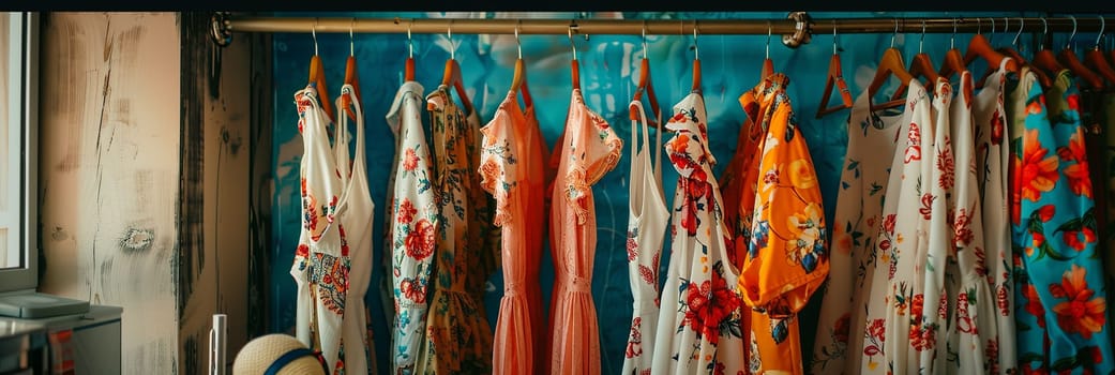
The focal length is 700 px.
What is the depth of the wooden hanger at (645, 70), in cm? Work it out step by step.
Opposite edges: (642, 24), (660, 129)
True size ≈ 21.9 cm
Size in the image = √((660 − 642)² + (129 − 24)²) = 107 px
Depth = focal length × true size ÷ size in the image = 700 × 21.9 ÷ 107 = 143.3 cm
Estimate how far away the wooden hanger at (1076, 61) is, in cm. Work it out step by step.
Opposite edges: (1070, 17), (1101, 89)
True size ≈ 15.2 cm
Size in the image = √((1101 − 1070)² + (89 − 17)²) = 78 px
Depth = focal length × true size ÷ size in the image = 700 × 15.2 ÷ 78 = 136.4 cm
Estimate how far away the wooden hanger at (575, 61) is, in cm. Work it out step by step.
Opposite edges: (571, 24), (576, 89)
True size ≈ 13.4 cm
Size in the image = √((576 − 571)² + (89 − 24)²) = 65 px
Depth = focal length × true size ÷ size in the image = 700 × 13.4 ÷ 65 = 144.3 cm
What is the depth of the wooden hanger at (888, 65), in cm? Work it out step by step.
Opposite edges: (904, 19), (876, 111)
True size ≈ 19.7 cm
Size in the image = √((904 − 876)² + (111 − 19)²) = 96 px
Depth = focal length × true size ÷ size in the image = 700 × 19.7 ÷ 96 = 143.6 cm
